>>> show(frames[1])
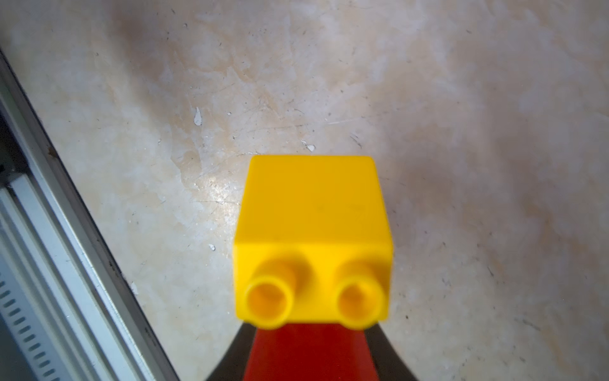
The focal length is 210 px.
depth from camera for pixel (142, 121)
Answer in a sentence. The camera is 225 mm from pixel (142, 121).
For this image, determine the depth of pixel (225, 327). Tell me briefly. Around 234 mm.
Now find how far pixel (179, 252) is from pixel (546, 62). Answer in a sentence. They're about 400 mm apart.
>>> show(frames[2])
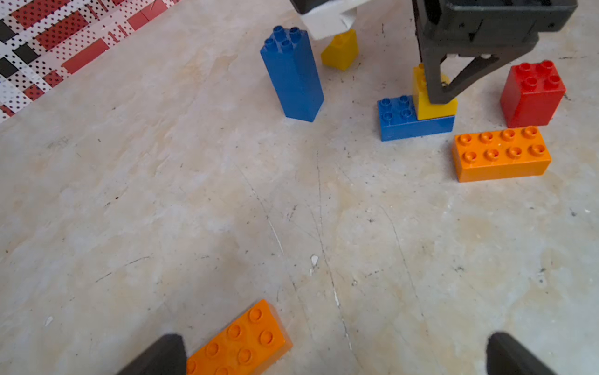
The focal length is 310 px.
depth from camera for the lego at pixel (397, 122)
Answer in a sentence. I'd estimate 262 mm.
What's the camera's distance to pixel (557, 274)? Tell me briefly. 192 mm, roughly.
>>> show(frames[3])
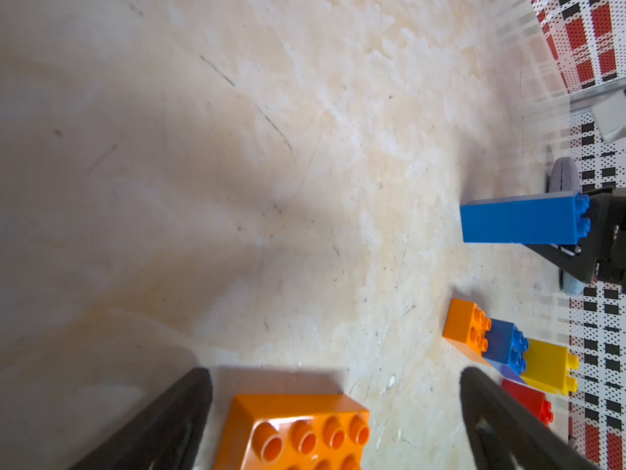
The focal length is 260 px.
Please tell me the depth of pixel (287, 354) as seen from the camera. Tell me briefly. 122 mm from the camera.
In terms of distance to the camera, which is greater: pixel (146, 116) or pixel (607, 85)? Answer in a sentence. Pixel (607, 85) is further.
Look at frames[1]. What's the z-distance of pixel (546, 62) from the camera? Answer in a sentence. It's about 195 mm away.
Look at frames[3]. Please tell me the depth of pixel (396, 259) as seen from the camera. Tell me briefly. Around 170 mm.
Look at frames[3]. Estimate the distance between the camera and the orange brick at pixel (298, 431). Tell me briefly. Roughly 100 mm.
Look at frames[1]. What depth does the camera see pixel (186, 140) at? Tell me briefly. Close to 223 mm.
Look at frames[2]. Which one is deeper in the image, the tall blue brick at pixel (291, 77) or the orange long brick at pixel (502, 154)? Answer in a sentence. The tall blue brick is farther.
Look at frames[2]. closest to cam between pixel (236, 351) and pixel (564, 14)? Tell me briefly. Pixel (564, 14).
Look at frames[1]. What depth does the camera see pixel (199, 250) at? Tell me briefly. 230 mm, roughly.
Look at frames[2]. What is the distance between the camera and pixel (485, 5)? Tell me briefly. 140 mm or so.
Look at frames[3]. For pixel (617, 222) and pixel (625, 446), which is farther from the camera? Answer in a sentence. Pixel (625, 446), it's more distant.
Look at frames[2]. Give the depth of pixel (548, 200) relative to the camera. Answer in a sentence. Its depth is about 215 mm.
